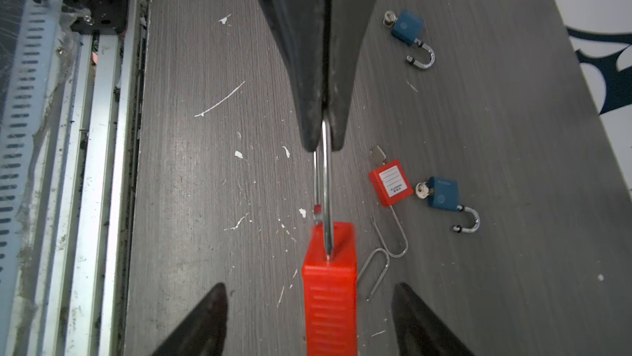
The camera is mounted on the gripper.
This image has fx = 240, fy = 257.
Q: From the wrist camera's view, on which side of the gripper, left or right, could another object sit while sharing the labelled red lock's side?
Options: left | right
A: right
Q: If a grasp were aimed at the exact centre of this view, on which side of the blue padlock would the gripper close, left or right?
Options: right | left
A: left
